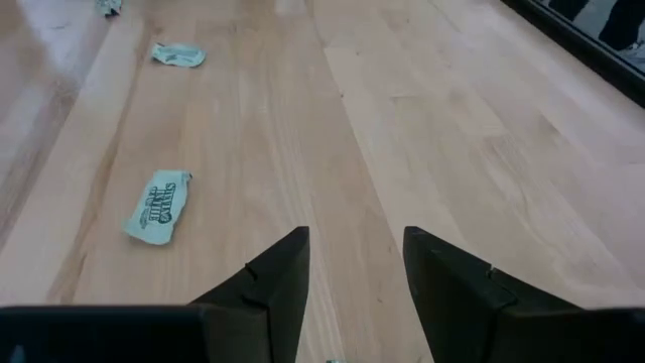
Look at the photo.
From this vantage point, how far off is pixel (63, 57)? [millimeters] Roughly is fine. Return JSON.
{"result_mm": 326}

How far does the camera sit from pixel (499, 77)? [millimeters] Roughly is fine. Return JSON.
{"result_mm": 348}

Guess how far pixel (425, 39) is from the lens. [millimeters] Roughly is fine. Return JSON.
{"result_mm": 394}

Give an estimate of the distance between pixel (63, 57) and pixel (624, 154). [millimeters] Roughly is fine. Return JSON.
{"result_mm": 532}

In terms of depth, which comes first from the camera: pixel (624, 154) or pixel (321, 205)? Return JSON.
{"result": "pixel (321, 205)"}

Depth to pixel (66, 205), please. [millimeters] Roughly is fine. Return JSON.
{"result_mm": 213}

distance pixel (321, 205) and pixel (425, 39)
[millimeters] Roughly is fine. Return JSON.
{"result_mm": 283}

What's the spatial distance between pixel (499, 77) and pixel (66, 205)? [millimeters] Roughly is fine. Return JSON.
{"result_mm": 404}

